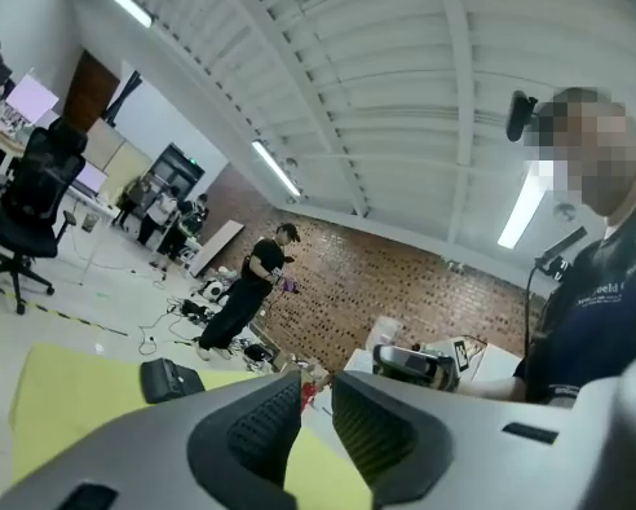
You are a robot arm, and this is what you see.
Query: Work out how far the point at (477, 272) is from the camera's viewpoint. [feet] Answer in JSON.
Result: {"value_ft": 7.0}
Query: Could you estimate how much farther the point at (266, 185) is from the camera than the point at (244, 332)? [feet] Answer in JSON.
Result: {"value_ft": 3.6}
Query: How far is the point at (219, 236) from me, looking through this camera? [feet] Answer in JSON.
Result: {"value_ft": 16.0}
